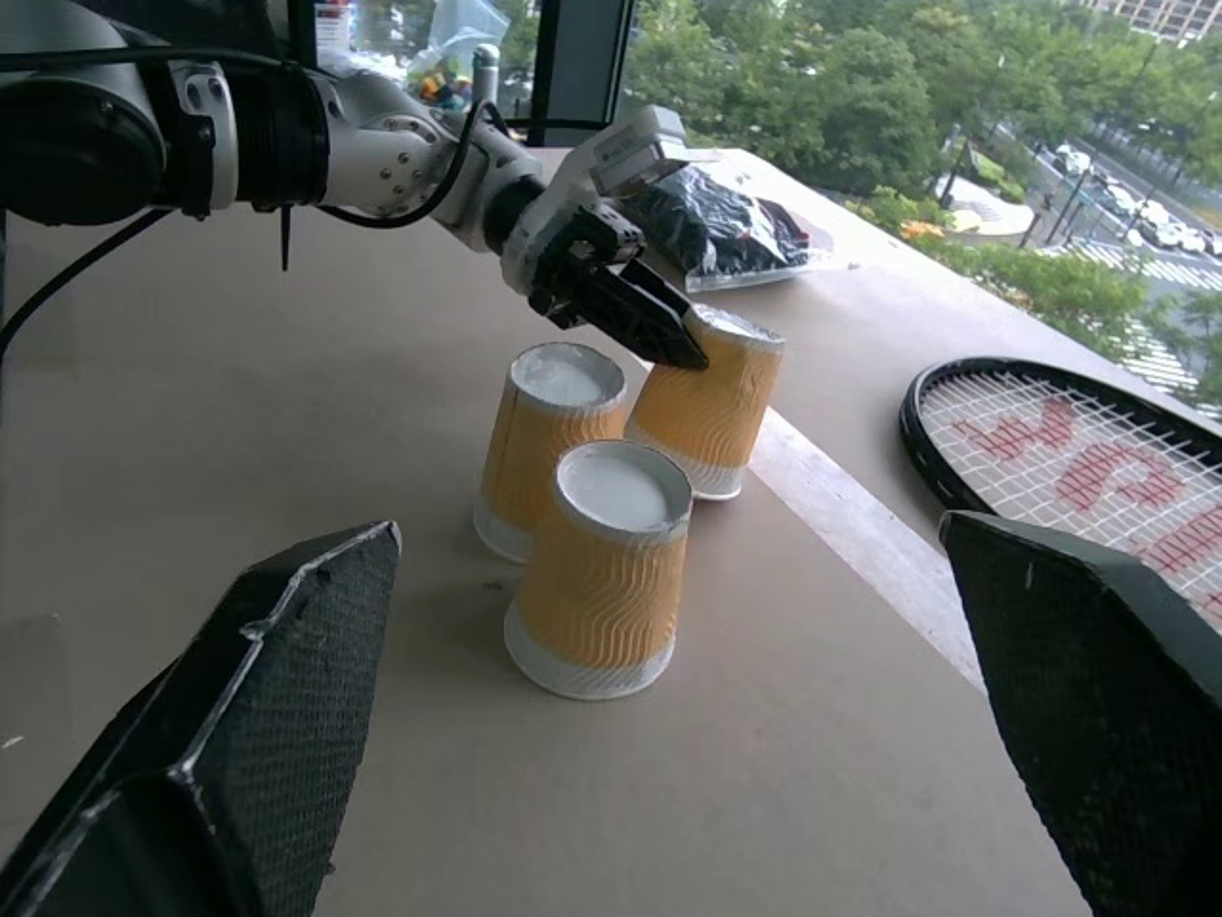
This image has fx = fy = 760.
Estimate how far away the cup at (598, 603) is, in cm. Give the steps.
Physical size ≈ 10.1 cm
Opposite edges: (568, 695), (651, 449)
Size in the image = √((651 − 568)² + (695 − 449)²) = 260 px
Depth = focal length × physical size ÷ size in the image = 760 × 10.1 ÷ 260 = 29.5 cm
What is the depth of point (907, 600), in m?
0.365
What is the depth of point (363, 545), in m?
0.090
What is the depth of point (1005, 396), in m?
0.513
